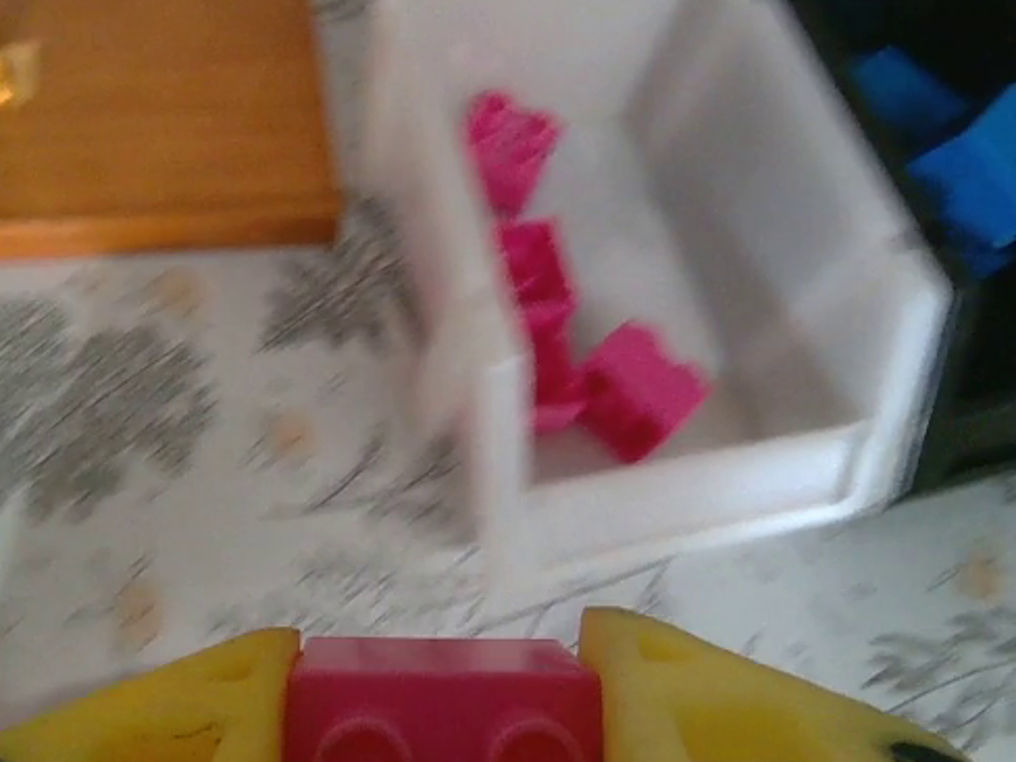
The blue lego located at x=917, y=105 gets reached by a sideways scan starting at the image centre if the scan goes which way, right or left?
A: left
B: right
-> B
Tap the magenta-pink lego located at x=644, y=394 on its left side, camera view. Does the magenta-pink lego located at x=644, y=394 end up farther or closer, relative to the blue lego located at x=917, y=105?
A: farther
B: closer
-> B
